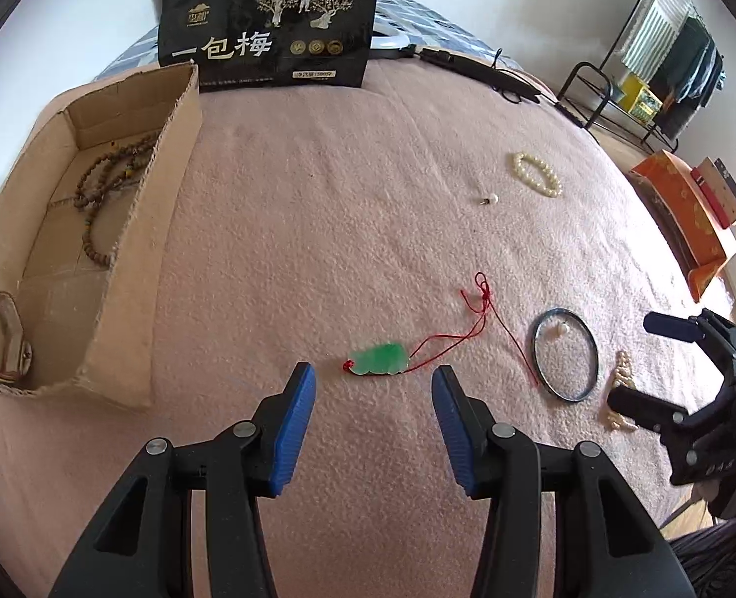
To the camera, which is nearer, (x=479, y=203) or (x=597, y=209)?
(x=479, y=203)

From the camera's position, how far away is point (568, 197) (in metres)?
0.264

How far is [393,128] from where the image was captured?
252 millimetres

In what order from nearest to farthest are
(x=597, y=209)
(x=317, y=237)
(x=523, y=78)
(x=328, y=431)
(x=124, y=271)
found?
(x=124, y=271), (x=328, y=431), (x=317, y=237), (x=597, y=209), (x=523, y=78)

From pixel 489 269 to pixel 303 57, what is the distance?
281mm

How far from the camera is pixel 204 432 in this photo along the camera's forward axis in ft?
0.410

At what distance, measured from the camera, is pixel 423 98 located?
29.8cm

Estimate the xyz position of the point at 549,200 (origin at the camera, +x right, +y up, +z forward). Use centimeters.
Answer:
(17.7, 9.5, 24.9)

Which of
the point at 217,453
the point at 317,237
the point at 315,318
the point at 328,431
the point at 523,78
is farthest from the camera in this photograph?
the point at 523,78

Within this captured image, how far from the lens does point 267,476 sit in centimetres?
6.2

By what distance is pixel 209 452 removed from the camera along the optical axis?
0.214 feet

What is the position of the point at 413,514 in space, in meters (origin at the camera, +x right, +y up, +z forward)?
(0.022, -0.108, 0.124)

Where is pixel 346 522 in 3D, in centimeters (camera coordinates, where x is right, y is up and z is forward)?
(-1.1, -10.8, 11.8)

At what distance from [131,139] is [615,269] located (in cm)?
48.9

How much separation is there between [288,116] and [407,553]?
335 mm

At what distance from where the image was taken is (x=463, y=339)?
0.548 feet

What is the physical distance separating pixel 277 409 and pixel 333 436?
0.060 meters

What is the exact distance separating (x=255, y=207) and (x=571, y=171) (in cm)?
35.9

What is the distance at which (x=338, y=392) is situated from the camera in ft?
0.479

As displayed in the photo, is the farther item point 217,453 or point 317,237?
point 317,237

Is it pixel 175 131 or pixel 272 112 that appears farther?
pixel 272 112

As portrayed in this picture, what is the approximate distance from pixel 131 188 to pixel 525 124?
455 millimetres

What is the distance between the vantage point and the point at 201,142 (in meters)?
0.209
